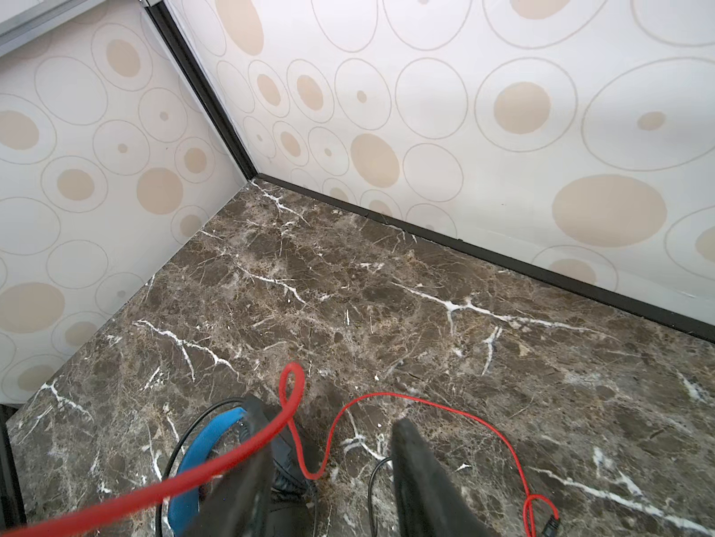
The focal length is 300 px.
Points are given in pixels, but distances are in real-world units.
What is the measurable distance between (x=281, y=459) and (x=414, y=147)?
436 millimetres

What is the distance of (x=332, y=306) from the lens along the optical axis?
0.510 meters

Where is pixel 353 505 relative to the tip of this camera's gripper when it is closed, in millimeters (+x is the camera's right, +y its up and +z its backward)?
(2, -209, -259)

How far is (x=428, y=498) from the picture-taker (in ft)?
0.217

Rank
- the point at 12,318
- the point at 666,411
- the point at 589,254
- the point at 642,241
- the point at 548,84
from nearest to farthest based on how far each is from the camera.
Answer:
1. the point at 548,84
2. the point at 666,411
3. the point at 642,241
4. the point at 589,254
5. the point at 12,318

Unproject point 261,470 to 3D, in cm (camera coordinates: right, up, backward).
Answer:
(-2.5, -4.9, -7.7)

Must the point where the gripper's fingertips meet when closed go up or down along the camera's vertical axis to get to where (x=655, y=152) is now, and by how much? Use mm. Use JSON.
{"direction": "up", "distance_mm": 155}

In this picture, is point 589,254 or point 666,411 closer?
point 666,411

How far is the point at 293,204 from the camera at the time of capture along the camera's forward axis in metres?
0.689

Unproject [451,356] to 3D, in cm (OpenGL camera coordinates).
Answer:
(12.6, -11.2, -42.5)

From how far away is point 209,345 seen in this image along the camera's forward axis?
0.520m

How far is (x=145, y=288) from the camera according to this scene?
0.647 meters

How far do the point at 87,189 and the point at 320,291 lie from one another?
521mm

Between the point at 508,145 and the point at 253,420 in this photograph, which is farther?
the point at 508,145

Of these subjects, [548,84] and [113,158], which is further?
[113,158]

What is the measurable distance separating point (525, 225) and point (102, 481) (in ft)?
2.390

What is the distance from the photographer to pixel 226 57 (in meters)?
0.572

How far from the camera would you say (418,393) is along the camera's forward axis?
1.336 ft

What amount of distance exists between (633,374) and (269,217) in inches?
25.40

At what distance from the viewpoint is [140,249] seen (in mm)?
682

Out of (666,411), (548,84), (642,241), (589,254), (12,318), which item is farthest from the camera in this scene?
(12,318)

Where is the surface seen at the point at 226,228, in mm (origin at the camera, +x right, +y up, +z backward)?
(-317, 89, -698)

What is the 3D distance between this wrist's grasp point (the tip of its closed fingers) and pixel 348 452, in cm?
33.6

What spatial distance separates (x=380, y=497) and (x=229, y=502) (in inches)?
14.12

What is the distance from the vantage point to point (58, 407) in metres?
0.521

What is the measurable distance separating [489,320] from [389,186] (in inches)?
11.04

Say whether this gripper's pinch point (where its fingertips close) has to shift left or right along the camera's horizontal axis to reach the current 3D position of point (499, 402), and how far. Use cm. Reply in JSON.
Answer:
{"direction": "right", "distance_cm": 18.0}
